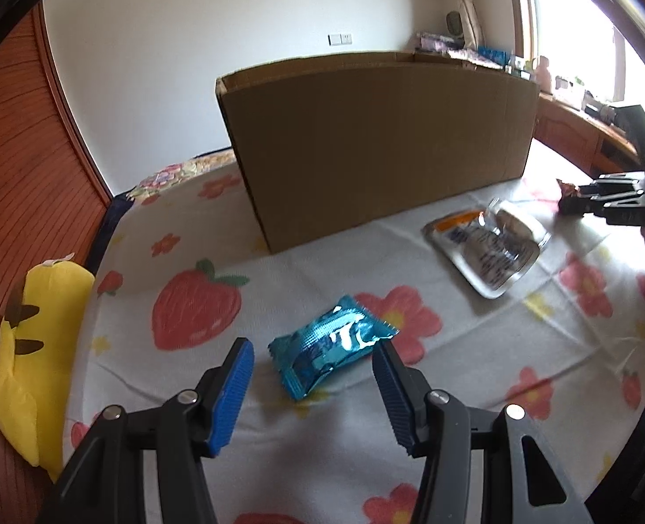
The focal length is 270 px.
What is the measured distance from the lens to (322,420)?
0.115m

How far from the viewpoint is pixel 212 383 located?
0.266ft

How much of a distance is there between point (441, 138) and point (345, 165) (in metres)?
0.082

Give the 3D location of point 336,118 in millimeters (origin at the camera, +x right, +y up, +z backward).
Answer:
(9, 84, -144)

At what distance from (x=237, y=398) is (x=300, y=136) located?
0.137 meters

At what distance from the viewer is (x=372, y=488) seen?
3.43 inches

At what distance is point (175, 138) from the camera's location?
5.117 ft

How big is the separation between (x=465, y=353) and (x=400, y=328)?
0.134 feet

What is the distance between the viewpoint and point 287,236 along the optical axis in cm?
19.4

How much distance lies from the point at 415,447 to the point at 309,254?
152 mm

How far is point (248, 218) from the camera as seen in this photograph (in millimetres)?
242

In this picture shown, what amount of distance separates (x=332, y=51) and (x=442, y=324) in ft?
6.633

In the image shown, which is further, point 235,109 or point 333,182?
point 333,182

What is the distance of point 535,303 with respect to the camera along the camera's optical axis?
0.140 meters

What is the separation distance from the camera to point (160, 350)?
151 mm

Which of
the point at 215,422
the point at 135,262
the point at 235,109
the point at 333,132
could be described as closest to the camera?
the point at 215,422

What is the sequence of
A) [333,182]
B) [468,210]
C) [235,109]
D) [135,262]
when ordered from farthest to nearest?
[135,262] > [468,210] > [333,182] > [235,109]

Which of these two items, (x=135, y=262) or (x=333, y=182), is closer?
(x=333, y=182)

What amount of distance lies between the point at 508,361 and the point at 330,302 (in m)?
0.114

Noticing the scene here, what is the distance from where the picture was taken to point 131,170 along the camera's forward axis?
5.107ft

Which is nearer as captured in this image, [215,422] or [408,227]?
[215,422]

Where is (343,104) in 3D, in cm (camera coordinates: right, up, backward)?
(1.3, 9.2, -13.8)

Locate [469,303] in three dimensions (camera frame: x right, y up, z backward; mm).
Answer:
(91, -25, -149)
